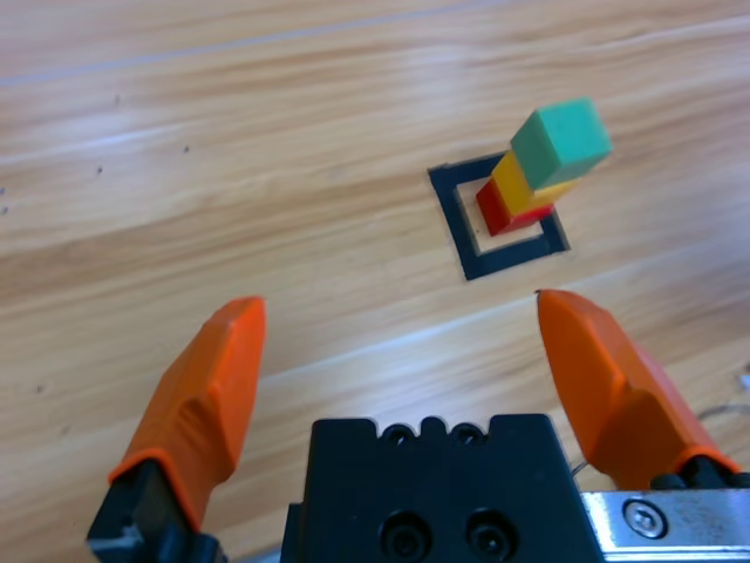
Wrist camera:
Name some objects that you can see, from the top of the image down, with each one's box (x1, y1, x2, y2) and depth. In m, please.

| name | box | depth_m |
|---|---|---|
| green cube | [511, 97, 613, 190] | 0.282 |
| yellow cube | [492, 150, 574, 216] | 0.333 |
| black square frame | [428, 152, 570, 280] | 0.399 |
| red cube | [476, 179, 553, 236] | 0.369 |

